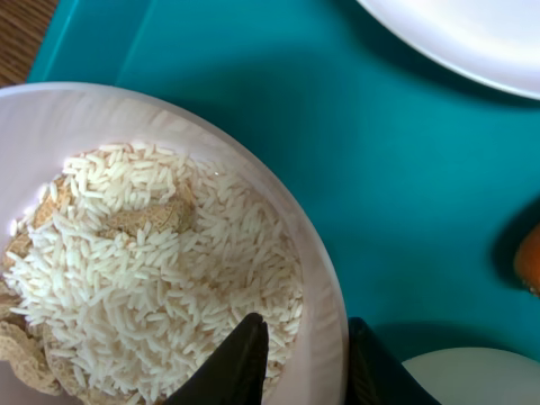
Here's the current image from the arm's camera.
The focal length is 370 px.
If the robot picked up the rice bowl @ (11, 146), it would carry it to the plate @ (529, 45) by moving it to the right in the frame.
In this shot, the vertical image direction of the plate @ (529, 45) with respect to the rice bowl @ (11, 146) is up.
